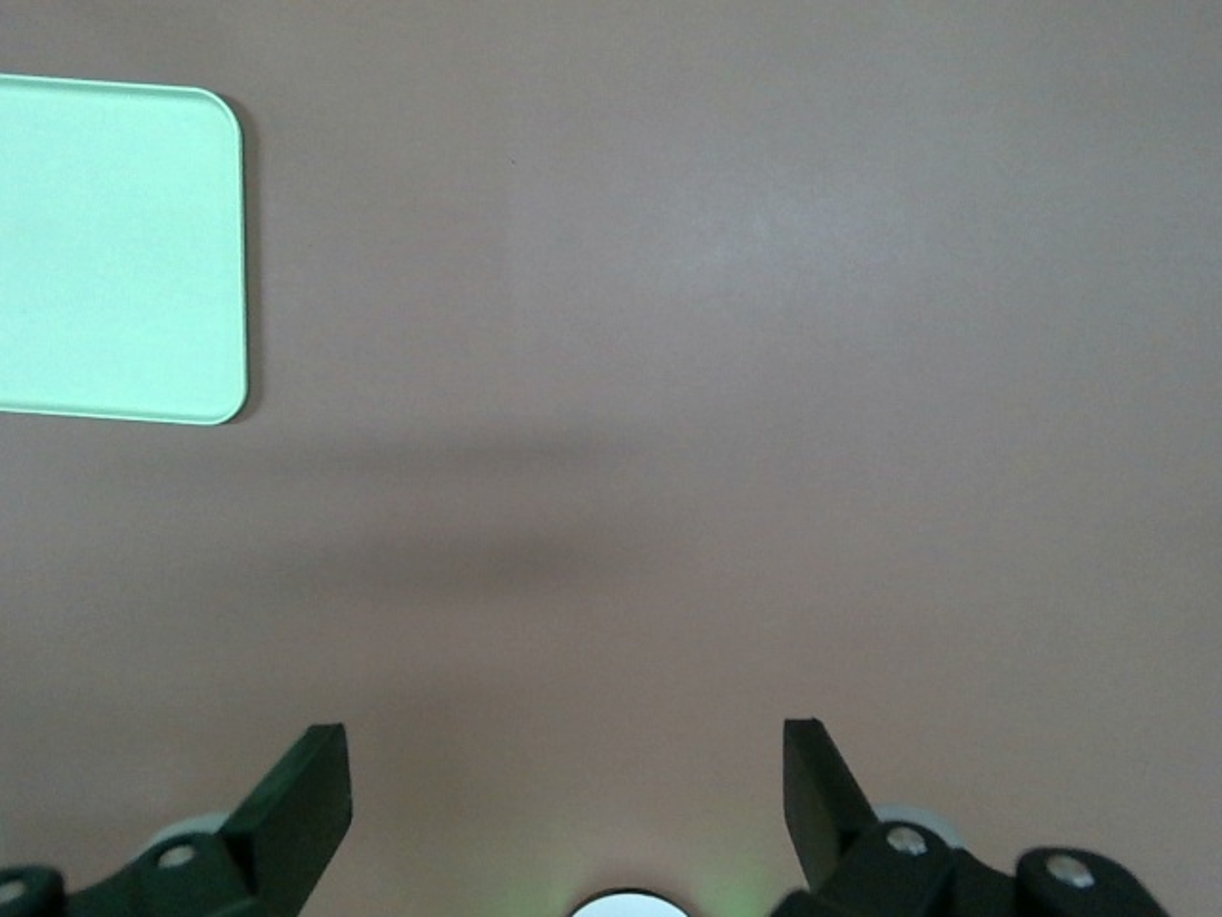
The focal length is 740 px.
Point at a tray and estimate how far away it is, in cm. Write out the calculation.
Position in the image: (121, 172)
Edges: (123, 85), (123, 417)
Span in pixels = 417 - 85 = 332 px
Real span ~ 26.6 cm
Distance from the camera = focal length * real span / span in pixels = 740 * 26.6 / 332 = 59.3 cm
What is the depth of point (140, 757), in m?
0.694
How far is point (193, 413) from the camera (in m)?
0.626
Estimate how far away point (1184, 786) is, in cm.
66.2
